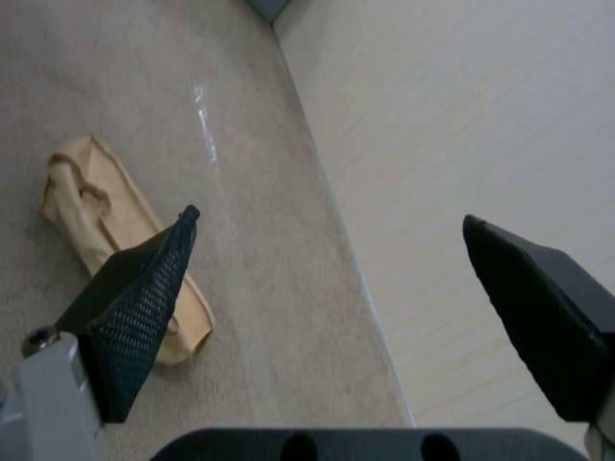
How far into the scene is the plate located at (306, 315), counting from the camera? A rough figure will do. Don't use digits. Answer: plate not found
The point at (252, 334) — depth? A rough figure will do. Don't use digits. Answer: three hundred eighty-four millimetres
